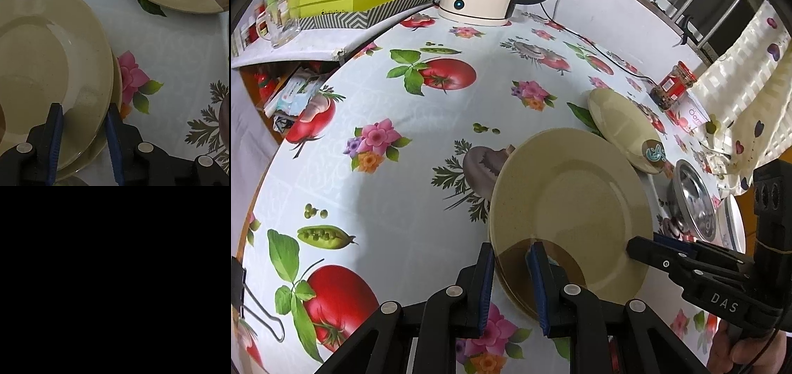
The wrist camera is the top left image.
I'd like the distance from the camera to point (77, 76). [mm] ~135 millimeters.
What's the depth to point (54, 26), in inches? ~5.5 inches.
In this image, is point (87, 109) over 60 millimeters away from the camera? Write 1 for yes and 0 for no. 1
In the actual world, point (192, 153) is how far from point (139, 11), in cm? ~12.1 centimeters.
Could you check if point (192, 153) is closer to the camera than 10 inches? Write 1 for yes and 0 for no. 1
